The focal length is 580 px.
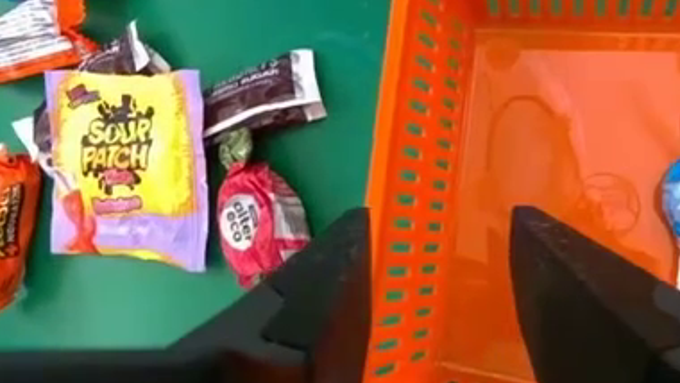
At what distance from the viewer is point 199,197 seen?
23.3 centimetres

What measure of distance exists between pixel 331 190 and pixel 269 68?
0.054 meters

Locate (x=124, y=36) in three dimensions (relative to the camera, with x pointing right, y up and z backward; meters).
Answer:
(-0.095, 0.069, -0.259)

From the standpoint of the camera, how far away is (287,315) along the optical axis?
0.068m

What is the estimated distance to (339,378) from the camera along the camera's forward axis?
75 millimetres

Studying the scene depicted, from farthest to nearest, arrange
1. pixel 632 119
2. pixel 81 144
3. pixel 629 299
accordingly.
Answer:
1. pixel 81 144
2. pixel 632 119
3. pixel 629 299

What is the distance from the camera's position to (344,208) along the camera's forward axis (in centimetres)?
22.3

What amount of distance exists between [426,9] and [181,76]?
0.344 feet

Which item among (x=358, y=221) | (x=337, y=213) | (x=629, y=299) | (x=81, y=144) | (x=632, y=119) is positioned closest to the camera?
(x=629, y=299)

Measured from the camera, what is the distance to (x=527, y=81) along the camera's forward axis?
198 millimetres

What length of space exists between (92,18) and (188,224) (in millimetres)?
119

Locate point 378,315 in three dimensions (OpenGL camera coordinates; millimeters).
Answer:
(11, -35, -166)

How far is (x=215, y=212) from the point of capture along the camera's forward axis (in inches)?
9.45

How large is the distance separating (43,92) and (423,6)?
0.203m

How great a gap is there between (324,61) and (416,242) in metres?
0.089

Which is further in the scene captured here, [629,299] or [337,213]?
[337,213]

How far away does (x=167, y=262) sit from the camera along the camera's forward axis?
24.8 centimetres

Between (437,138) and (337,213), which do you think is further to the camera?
(337,213)

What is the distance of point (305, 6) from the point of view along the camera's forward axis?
237 mm

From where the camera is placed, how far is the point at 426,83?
177 mm

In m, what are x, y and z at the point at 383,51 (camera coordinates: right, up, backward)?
(0.017, 0.055, -0.223)
